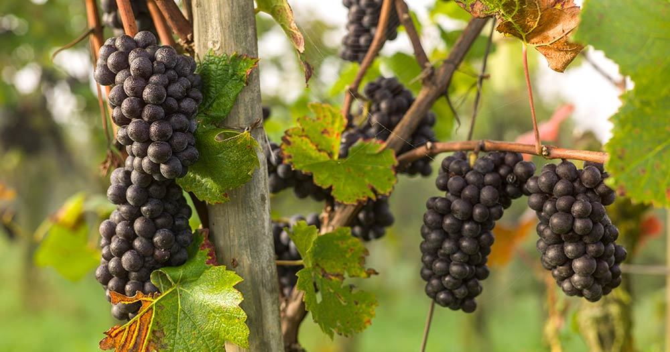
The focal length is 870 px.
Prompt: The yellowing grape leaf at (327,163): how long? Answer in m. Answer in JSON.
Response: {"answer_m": 0.094}

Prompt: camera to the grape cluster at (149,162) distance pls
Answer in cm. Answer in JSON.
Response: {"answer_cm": 56.6}

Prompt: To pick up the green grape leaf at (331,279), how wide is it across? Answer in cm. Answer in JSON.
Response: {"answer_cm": 6.0}

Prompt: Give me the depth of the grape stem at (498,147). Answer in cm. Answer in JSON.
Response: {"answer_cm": 64.8}

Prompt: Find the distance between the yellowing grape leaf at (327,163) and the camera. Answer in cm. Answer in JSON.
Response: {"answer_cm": 70.3}

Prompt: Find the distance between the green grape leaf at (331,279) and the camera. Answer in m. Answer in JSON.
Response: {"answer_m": 0.682}

